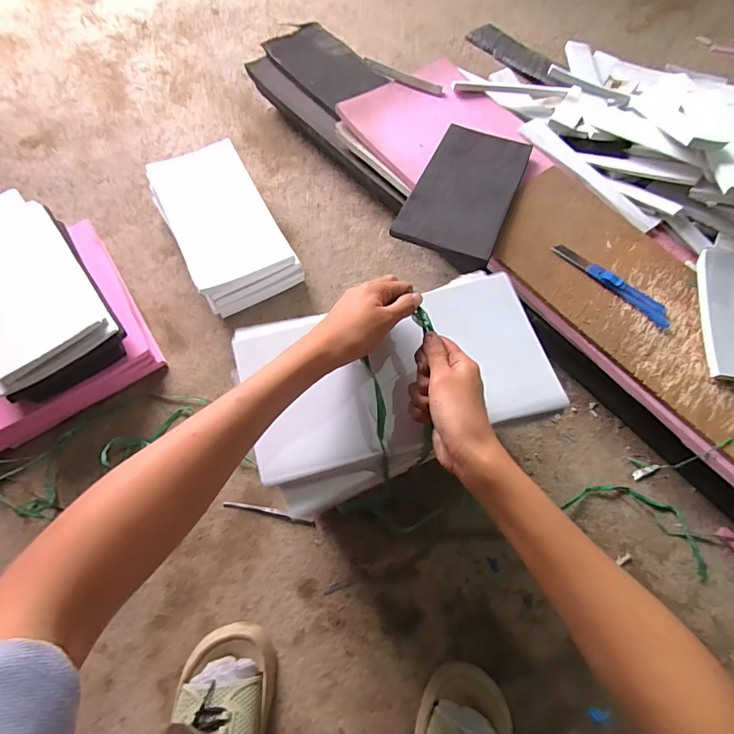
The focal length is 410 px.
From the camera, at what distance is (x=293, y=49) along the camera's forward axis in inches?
33.88

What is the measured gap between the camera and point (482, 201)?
2.105 ft

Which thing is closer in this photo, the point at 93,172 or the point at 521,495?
the point at 521,495

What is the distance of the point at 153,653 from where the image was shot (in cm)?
49.3

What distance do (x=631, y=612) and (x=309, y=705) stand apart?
410 millimetres

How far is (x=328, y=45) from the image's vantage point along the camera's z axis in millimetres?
873

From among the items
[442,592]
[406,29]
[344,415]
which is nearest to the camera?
[344,415]

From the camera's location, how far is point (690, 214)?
640mm

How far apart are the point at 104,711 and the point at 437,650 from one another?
0.39 m

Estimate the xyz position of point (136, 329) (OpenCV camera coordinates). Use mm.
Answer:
(-341, -56, 607)

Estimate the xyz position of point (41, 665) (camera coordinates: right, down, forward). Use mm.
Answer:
(-134, 123, 169)

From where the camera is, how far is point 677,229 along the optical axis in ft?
2.15

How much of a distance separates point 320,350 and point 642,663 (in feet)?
0.87

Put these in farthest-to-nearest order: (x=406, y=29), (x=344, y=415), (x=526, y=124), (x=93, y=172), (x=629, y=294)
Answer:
1. (x=406, y=29)
2. (x=93, y=172)
3. (x=526, y=124)
4. (x=629, y=294)
5. (x=344, y=415)

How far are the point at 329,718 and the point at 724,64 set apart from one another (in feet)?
4.97

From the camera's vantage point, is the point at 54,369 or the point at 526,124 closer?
the point at 54,369

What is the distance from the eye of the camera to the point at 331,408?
1.240ft

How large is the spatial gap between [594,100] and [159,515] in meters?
0.95

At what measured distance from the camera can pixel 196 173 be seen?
2.228 feet

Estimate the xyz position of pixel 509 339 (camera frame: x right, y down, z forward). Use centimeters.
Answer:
(14.0, -2.7, 40.5)

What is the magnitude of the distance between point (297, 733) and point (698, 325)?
738 millimetres

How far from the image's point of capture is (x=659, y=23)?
1019 mm
